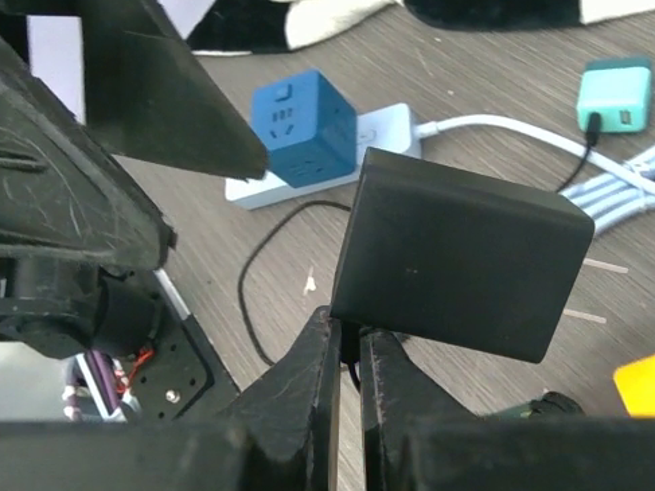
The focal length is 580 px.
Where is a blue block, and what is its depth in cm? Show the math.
Location: (304, 120)
Opposite edges: (289, 77), (323, 180)
Size in the image = sqrt((323 - 289)^2 + (180 - 77)^2) = 108 px
Physical size ≈ 7.9 cm
Distance = focal length * physical size / size in the image = 580 * 7.9 / 108 = 42.4 cm
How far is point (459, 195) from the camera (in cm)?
11.5
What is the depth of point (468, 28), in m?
0.465
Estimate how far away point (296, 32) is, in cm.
54.1
